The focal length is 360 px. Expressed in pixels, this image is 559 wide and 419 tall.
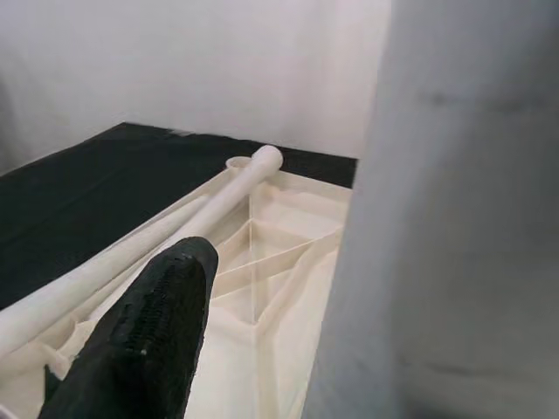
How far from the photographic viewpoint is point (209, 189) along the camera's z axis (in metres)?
0.540

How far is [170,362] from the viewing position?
67 mm

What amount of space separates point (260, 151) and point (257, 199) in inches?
4.01

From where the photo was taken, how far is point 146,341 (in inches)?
2.50

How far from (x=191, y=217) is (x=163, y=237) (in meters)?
0.047

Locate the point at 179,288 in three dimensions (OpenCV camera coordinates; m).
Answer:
(-0.022, 0.017, 0.078)

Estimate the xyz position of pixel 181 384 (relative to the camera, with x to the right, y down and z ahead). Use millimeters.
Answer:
(-19, 33, 68)

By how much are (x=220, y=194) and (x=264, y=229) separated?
3.37 inches

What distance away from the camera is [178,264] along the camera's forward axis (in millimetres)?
82

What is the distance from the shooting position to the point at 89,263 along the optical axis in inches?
16.14

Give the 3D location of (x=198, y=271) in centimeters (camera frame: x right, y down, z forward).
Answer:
(-2.0, 1.4, 8.6)

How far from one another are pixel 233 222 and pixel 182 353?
1.478ft

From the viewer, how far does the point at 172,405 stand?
65 millimetres

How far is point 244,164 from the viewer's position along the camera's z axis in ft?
2.005

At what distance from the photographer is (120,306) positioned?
71 mm

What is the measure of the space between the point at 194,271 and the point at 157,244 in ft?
1.291

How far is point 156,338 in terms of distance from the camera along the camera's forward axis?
0.215 feet
